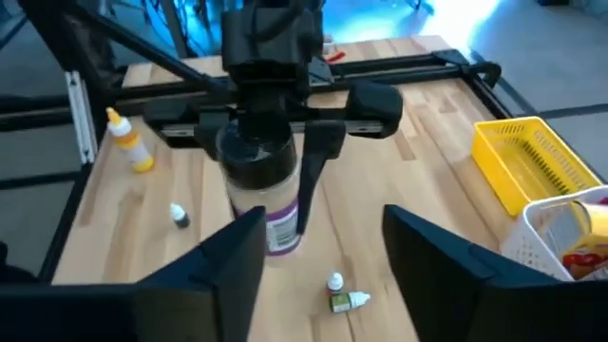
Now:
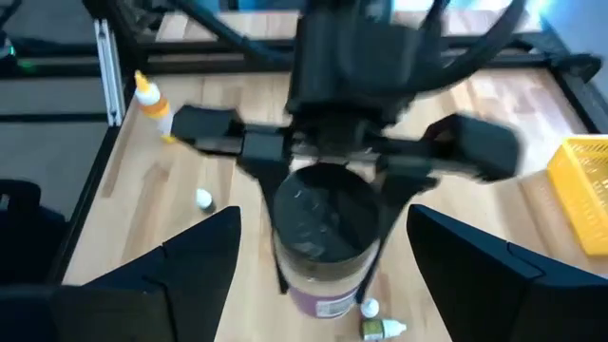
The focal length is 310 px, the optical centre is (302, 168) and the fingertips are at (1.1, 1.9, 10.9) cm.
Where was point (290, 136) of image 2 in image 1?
[234, 112]
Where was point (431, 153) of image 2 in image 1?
[346, 116]
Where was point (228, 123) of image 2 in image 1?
[185, 105]
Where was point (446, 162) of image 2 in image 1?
[355, 121]
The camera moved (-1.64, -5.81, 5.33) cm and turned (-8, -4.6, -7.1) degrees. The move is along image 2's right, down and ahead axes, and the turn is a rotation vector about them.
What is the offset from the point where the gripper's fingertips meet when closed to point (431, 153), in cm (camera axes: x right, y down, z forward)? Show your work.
Same point in image 1: (346, 116)
Lens distortion: small
With the camera's turn undone = (346, 116) rotated by (8, 4.6, 7.1) degrees = (383, 77)
Parallax in y = 77 - 153 = -76 px
Pixels from centre = 77 - 168 = -91 px
Depth = (focal length * move down - pixels from centre * move ahead) / parallax = (310 * (-5.81) - (-91) * 5.33) / (-76) = (-1801.1 - (-485.03)) / (-76) = -1316.07 / (-76) = 17.3 cm
Right of the camera = (x - centre x) * depth / focal length = (431 - 302) * 17.3 / 310 = 7.2 cm
Down from the camera = (y - centre y) * depth / focal length = (153 - 168) * 17.3 / 310 = -0.8 cm
Offset = (right, down, depth) - fingertips = (7.2, -0.8, 17.3) - (1.1, 1.9, 10.9) = (6.1, -2.7, 6.4) cm
Between the fingers? no
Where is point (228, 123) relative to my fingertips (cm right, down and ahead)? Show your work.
Same point in image 1: (185, 105)
Lens distortion: small
With the camera's turn undone = (185, 105) rotated by (8, 4.6, 7.1) degrees = (220, 48)
Parallax in y = 48 - 123 = -75 px
Pixels from centre = 48 - 168 = -120 px
Depth = (focal length * move down - pixels from centre * move ahead) / parallax = (310 * (-5.81) - (-120) * 5.33) / (-75) = (-1801.1 - (-639.6)) / (-75) = -1161.5 / (-75) = 15.5 cm
Right of the camera = (x - centre x) * depth / focal length = (228 - 302) * 15.5 / 310 = -3.7 cm
Down from the camera = (y - centre y) * depth / focal length = (123 - 168) * 15.5 / 310 = -2.2 cm
Offset = (right, down, depth) - fingertips = (-3.7, -2.2, 15.5) - (1.1, 1.9, 10.9) = (-4.8, -4.1, 4.6) cm
Between the fingers? no
